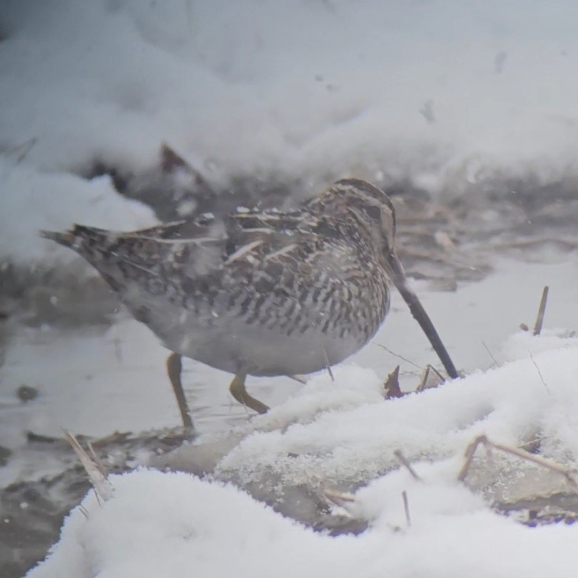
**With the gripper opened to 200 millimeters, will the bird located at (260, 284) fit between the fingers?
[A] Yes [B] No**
[A] Yes

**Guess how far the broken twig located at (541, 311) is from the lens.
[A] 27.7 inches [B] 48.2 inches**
[A] 27.7 inches

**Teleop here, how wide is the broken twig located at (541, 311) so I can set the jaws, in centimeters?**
0.4 centimeters.

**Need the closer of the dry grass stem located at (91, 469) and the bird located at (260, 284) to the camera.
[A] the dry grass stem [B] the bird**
[A] the dry grass stem

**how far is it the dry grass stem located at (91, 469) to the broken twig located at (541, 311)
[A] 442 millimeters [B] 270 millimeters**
[B] 270 millimeters

